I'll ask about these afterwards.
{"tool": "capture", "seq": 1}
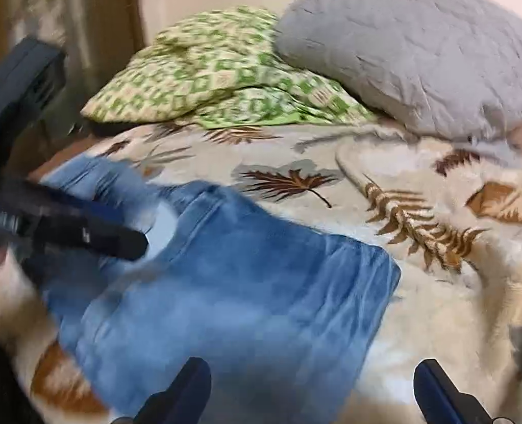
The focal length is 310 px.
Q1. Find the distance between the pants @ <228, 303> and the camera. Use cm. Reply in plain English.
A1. The pants @ <228, 303> sit 19.9 centimetres from the camera.

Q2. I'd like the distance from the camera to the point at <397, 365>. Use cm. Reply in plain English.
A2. The depth at the point at <397, 365> is 16.8 centimetres.

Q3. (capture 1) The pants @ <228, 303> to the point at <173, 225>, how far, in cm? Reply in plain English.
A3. From the pants @ <228, 303> to the point at <173, 225> it is 10.8 centimetres.

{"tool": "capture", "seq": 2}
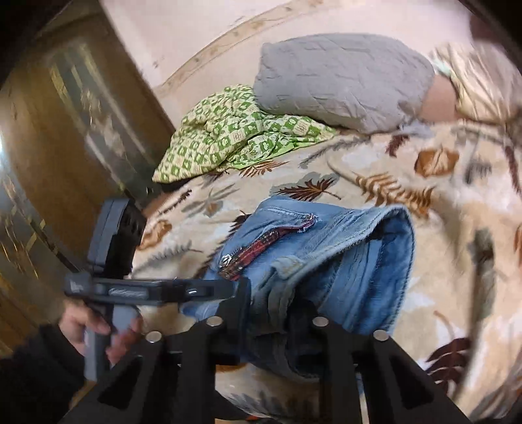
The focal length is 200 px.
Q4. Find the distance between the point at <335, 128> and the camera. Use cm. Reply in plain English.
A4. The camera sees the point at <335, 128> at a depth of 50.3 centimetres.

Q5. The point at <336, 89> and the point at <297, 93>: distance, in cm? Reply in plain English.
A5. The point at <297, 93> lies at a distance from the point at <336, 89> of about 12.0 centimetres.

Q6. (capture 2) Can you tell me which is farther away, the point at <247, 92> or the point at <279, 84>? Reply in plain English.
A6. Comparing the point at <247, 92> with the point at <279, 84>, the object at greater depth is the point at <247, 92>.

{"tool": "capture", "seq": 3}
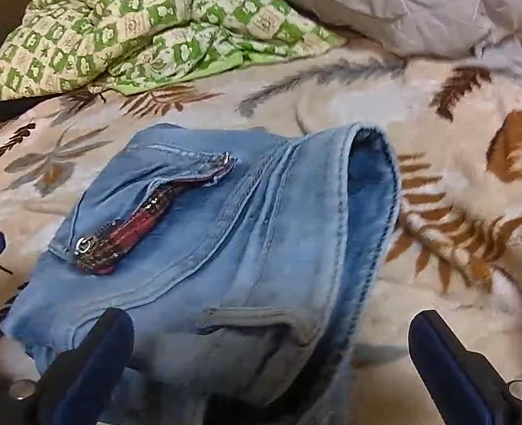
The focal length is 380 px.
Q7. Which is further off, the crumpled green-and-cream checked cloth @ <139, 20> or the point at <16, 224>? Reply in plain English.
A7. Seen from the camera, of the crumpled green-and-cream checked cloth @ <139, 20> and the point at <16, 224> the further one is the crumpled green-and-cream checked cloth @ <139, 20>.

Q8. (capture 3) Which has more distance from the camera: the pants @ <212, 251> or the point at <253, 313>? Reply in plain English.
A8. Of the point at <253, 313> and the pants @ <212, 251>, the one sitting further away is the pants @ <212, 251>.

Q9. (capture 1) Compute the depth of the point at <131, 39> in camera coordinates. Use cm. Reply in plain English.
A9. The distance from the camera to the point at <131, 39> is 109.5 centimetres.

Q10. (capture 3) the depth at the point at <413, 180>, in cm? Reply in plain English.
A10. The point at <413, 180> sits 27.0 centimetres from the camera.

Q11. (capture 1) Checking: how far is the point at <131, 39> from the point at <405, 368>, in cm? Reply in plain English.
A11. Going straight from the point at <131, 39> to the point at <405, 368> covers 141.2 centimetres.

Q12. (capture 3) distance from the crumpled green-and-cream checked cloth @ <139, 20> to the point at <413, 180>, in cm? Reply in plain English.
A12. The distance of the crumpled green-and-cream checked cloth @ <139, 20> from the point at <413, 180> is about 43.5 centimetres.

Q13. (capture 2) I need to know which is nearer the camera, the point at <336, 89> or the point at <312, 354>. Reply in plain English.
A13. Looking at the point at <336, 89> and the point at <312, 354>, what sits nearer the lens is the point at <312, 354>.

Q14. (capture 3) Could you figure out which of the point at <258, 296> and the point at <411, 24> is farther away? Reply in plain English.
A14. Of the point at <258, 296> and the point at <411, 24>, the one with the larger depth is the point at <411, 24>.

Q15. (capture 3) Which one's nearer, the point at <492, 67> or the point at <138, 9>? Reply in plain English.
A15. Of the point at <492, 67> and the point at <138, 9>, the shallower in depth is the point at <492, 67>.

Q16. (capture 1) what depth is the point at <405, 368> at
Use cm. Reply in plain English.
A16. The point at <405, 368> has a depth from the camera of 16.4 centimetres.

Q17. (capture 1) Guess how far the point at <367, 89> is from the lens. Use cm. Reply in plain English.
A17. The point at <367, 89> lies at roughly 51.0 centimetres from the camera.

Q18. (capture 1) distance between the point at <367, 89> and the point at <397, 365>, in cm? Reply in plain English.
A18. Taking depth into account, the point at <367, 89> and the point at <397, 365> are 47.8 centimetres apart.

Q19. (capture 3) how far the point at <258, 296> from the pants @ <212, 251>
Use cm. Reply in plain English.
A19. The actual distance between the point at <258, 296> and the pants @ <212, 251> is close to 4.1 centimetres.

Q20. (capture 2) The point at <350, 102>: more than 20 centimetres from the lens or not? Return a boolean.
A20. true

